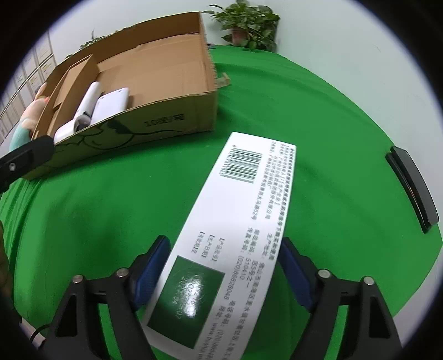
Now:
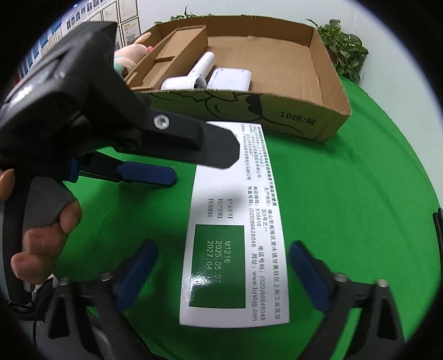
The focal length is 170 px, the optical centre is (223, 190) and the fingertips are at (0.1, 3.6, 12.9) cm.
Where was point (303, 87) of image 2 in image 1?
[184, 80]
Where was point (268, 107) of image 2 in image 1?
[131, 123]
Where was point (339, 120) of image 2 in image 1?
[206, 101]
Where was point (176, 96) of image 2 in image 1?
[62, 147]
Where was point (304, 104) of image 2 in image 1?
[159, 104]
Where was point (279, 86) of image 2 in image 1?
[158, 90]
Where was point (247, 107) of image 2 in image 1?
[115, 131]
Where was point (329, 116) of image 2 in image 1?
[192, 103]
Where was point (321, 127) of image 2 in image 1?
[195, 117]
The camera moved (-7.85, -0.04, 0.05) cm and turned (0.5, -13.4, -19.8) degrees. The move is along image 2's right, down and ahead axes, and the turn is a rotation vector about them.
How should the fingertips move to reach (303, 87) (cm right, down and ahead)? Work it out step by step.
In image 1: (184, 80)
Lens distortion: too large to triangulate
Estimated depth ≈ 21.9 cm
Right of the camera ≈ 13.0 cm
Down from the camera ≈ -16.7 cm
Offset = (right, down, depth) − fingertips = (13.0, -16.7, 21.9) − (0.1, 3.6, 12.9) = (12.9, -20.3, 9.0) cm
Would closing now pinch that exact spot? no
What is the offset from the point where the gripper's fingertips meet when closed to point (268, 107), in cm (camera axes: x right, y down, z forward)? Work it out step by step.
In image 1: (131, 123)
Lens distortion: too large to triangulate
Estimated depth ≈ 16.0 cm
Right of the camera ≈ 4.8 cm
Down from the camera ≈ -8.8 cm
Offset = (right, down, depth) − fingertips = (4.8, -8.8, 16.0) − (0.1, 3.6, 12.9) = (4.7, -12.4, 3.1) cm
Would closing now pinch that exact spot? no
